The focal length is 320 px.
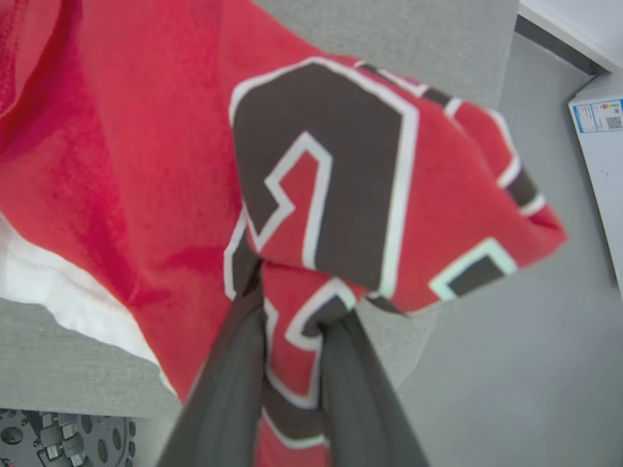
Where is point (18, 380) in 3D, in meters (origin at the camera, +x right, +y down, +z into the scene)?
(-0.169, 0.085, 0.165)

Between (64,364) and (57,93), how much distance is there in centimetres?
15.0

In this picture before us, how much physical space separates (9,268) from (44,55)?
0.093 meters

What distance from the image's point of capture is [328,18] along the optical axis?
182 mm

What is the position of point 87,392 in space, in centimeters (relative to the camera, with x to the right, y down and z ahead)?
(-13.7, 9.8, 18.2)

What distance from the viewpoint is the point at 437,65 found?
21.5 cm

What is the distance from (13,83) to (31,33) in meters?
0.022

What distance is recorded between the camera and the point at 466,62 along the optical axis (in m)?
0.224

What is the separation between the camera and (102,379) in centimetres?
18.3

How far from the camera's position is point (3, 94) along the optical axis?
0.383 ft

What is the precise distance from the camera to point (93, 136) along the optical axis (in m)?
0.129

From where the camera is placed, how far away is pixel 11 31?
0.373 feet

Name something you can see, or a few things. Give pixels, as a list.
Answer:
- smooth grey floor (522, 363)

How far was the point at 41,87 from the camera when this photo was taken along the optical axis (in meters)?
0.119
